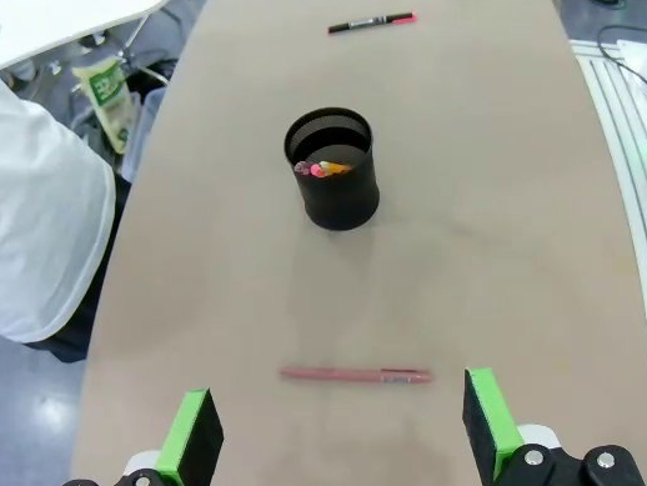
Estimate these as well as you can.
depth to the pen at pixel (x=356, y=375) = 40.4 cm
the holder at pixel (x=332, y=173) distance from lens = 38.8 cm
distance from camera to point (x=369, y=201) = 45.1 cm
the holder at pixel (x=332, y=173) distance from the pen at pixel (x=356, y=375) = 18.4 cm
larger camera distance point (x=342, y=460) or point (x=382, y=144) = Point (x=382, y=144)
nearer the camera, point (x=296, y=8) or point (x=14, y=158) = Point (x=14, y=158)
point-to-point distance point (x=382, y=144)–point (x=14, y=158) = 47.7 cm
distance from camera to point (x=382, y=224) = 47.4 cm
